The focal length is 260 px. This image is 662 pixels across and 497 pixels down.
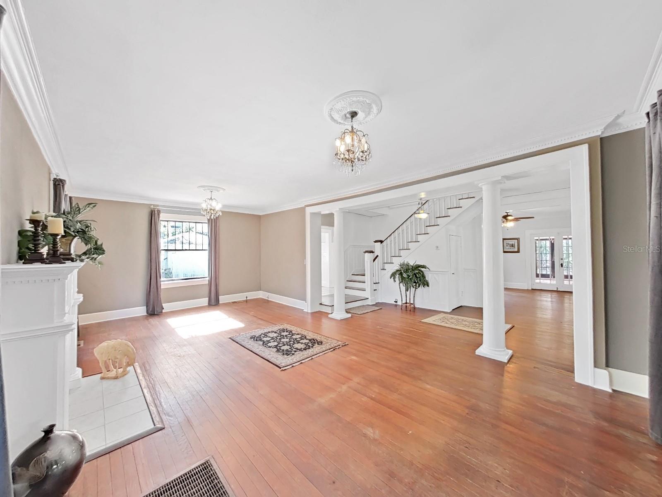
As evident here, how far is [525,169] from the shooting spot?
3051mm

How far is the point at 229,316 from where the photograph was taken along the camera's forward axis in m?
5.75

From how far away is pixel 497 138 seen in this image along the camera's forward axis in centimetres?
285

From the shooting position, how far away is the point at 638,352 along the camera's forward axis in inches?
99.0

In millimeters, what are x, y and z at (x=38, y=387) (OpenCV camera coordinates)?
(-1682, 799, 1503)

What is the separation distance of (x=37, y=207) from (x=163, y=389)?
7.14 feet

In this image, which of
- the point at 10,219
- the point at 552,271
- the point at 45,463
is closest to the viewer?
the point at 45,463

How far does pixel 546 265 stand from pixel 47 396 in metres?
11.9

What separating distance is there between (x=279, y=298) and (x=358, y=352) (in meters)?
4.02

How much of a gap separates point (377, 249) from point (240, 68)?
6116 mm

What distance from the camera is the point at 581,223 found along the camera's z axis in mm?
2682

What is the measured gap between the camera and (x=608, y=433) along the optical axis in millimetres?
2023

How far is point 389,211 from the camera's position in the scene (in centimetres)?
842

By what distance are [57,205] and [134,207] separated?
2448 millimetres

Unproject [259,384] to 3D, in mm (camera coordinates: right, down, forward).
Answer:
(-776, 1482, 2840)

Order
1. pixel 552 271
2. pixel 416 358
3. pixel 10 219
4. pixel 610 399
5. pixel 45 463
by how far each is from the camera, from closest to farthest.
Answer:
pixel 45 463 < pixel 10 219 < pixel 610 399 < pixel 416 358 < pixel 552 271

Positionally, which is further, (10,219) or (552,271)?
(552,271)

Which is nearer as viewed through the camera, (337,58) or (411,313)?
(337,58)

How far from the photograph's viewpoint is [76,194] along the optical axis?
518 cm

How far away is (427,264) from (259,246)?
15.8ft

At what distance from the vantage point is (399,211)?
8297mm

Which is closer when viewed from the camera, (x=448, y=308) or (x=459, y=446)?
(x=459, y=446)

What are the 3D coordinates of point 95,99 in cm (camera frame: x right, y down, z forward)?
(-183, -116, 203)
